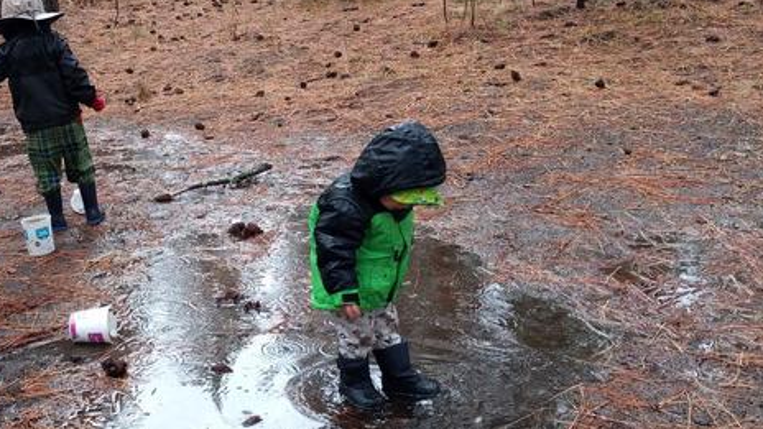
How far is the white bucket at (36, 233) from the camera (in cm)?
430.9
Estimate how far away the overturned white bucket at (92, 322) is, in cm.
333.8
